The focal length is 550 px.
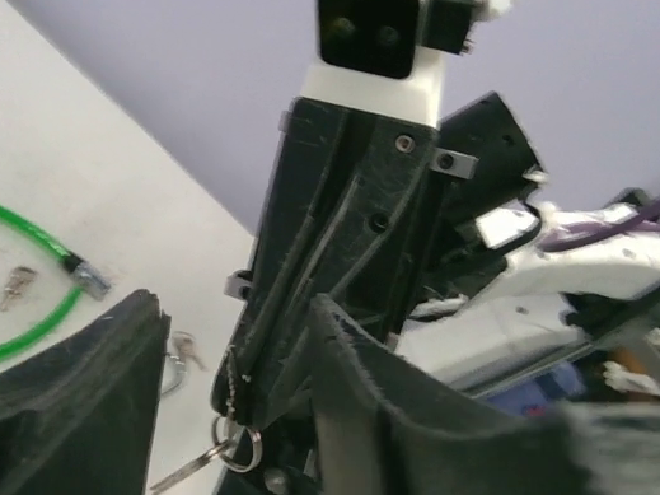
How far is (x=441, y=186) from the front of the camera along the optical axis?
228 millimetres

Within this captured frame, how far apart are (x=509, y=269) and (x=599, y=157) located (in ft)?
1.613

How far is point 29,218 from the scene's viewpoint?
54.3cm

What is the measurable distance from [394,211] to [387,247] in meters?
0.018

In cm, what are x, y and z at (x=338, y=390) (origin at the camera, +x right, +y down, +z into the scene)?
(0.1, 2.3, 9.2)

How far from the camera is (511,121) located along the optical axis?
0.929 ft

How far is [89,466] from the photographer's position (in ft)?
0.265

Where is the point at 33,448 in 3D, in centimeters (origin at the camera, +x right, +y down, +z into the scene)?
(-3.5, 2.4, 6.0)

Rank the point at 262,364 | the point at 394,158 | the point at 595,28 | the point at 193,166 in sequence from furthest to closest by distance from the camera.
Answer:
1. the point at 193,166
2. the point at 595,28
3. the point at 394,158
4. the point at 262,364

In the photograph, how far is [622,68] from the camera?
2.426 ft

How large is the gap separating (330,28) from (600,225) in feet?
1.020

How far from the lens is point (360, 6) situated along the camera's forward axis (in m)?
0.207

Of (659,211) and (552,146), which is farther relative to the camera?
(552,146)

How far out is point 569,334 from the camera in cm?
52.7

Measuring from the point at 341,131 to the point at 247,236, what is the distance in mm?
616

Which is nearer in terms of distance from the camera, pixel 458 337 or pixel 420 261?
pixel 420 261

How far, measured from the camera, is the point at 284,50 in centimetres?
74.7

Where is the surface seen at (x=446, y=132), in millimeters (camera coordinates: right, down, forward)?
(58, -58, 290)

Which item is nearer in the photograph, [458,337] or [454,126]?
[454,126]

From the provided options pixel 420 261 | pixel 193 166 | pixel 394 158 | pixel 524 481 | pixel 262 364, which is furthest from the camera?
pixel 193 166

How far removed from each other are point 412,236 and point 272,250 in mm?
63

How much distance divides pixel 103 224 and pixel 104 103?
22.3 cm

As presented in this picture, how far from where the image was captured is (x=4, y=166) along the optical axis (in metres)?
0.555
